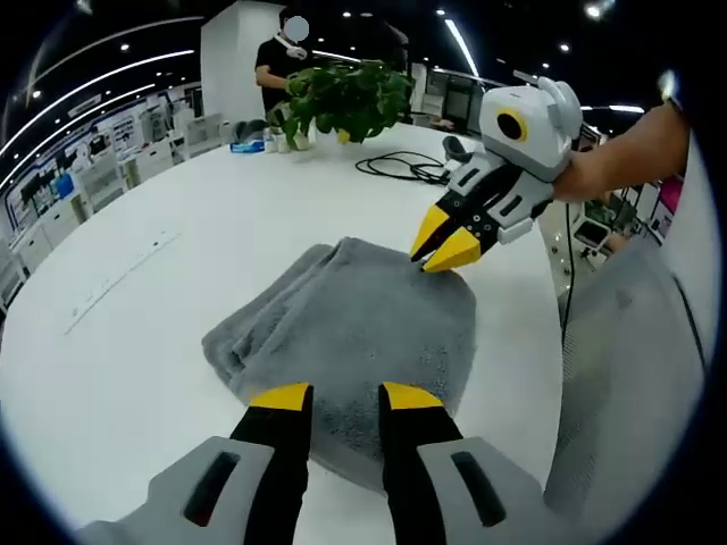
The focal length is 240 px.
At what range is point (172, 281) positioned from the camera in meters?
0.248

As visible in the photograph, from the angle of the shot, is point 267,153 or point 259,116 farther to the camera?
point 259,116

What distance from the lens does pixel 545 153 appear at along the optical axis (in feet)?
0.393

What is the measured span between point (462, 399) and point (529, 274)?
239 mm

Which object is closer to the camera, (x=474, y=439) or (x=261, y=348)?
(x=474, y=439)

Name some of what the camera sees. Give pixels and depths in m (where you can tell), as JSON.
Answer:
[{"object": "white round table", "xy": [170, 341], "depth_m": 0.187}, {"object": "potted plant", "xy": [347, 97], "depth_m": 0.475}, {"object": "black cable", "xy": [403, 168]}, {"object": "grey towel", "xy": [352, 329]}, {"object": "person", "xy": [278, 63]}, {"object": "grey mesh chair", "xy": [636, 375]}]

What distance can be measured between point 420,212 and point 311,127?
411 millimetres

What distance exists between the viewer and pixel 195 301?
0.749 ft

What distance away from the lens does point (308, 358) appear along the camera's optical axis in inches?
6.36

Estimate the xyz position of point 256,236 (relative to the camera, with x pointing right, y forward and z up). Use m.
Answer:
(-0.143, 0.322, 0.059)

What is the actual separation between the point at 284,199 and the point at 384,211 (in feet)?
0.596

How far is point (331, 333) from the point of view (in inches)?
6.96

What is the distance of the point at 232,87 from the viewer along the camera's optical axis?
1944 mm

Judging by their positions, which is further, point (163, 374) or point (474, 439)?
point (163, 374)

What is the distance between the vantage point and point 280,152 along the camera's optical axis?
673 mm

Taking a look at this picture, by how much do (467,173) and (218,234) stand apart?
343 millimetres

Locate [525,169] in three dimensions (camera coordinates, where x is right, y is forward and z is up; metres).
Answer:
(0.147, 0.155, 0.094)

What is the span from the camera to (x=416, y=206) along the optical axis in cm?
41.4
